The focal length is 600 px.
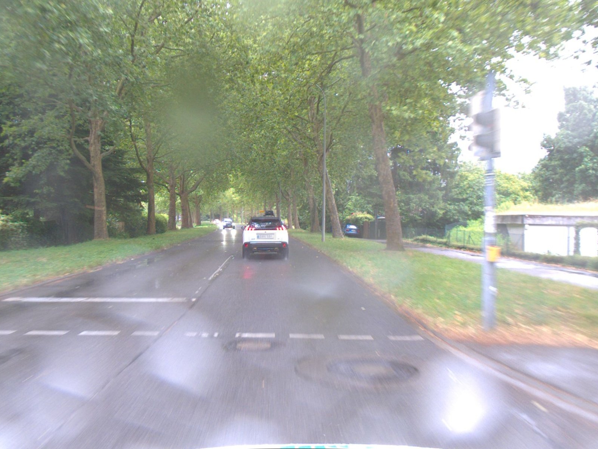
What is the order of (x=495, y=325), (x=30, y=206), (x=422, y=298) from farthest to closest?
(x=30, y=206), (x=422, y=298), (x=495, y=325)

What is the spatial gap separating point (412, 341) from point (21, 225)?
32.0m

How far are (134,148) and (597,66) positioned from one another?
47.8 m

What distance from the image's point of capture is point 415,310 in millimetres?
9908

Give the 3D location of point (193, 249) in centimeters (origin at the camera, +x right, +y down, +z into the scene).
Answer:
(-479, 110, 2748)

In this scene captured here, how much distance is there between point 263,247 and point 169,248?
846 centimetres

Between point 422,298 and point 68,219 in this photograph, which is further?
point 68,219

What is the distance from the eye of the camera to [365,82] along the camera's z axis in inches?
833

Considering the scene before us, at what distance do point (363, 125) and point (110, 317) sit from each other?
31.4m

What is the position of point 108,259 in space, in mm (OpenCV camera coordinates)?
(-6300, 1094, 19989)

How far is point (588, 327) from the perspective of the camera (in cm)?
774

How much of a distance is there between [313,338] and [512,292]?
508 cm

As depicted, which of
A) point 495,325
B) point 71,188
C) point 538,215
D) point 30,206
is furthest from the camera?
point 71,188

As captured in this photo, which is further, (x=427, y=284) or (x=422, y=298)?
(x=427, y=284)

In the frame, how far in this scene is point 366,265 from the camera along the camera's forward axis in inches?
687

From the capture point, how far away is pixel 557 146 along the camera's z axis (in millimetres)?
61092

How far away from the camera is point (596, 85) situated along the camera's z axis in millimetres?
13751

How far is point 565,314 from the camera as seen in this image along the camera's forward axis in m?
8.58

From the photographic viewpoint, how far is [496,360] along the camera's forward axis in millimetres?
6670

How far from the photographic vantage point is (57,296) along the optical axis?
447 inches

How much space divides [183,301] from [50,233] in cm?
3251

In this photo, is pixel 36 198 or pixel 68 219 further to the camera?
pixel 68 219

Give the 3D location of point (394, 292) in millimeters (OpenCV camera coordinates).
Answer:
(1891, 1272, 11966)
